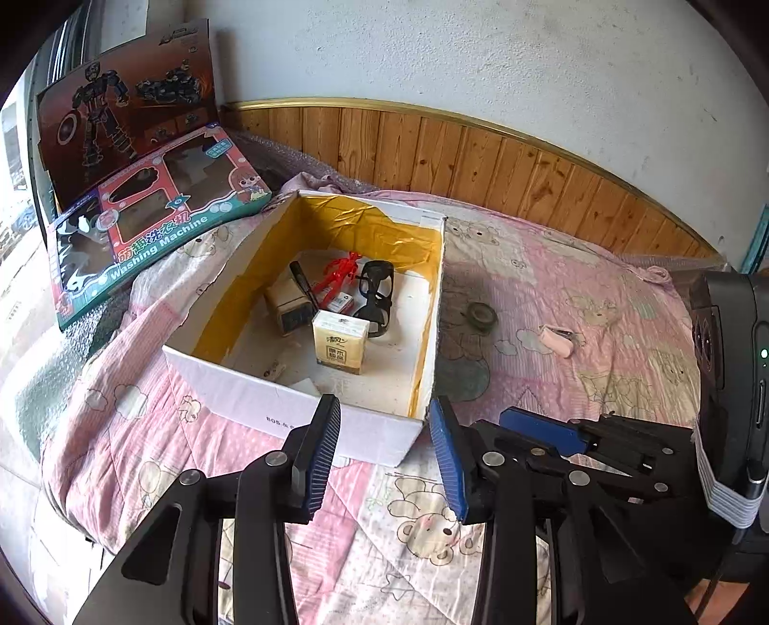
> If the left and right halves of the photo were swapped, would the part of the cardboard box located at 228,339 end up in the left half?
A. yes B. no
B
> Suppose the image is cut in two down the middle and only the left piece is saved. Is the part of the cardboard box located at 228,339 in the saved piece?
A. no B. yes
B
